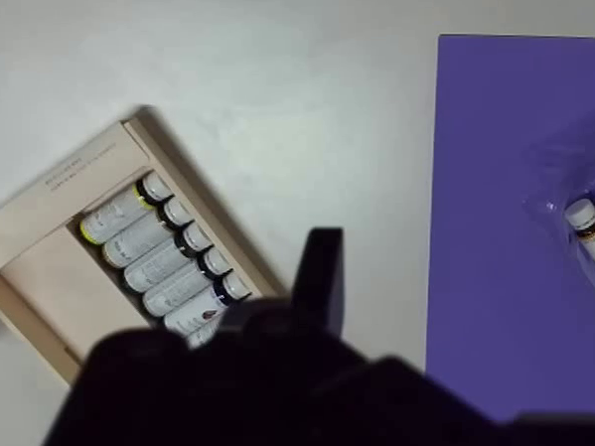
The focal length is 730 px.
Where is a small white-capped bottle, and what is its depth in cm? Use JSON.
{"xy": [170, 217], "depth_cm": 54.2}
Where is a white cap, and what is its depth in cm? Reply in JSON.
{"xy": [581, 212], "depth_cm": 52.3}
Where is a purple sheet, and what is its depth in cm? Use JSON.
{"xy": [536, 351], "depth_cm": 59.4}
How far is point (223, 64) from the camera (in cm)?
52.6
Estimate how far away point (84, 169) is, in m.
0.525
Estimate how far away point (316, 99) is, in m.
0.533
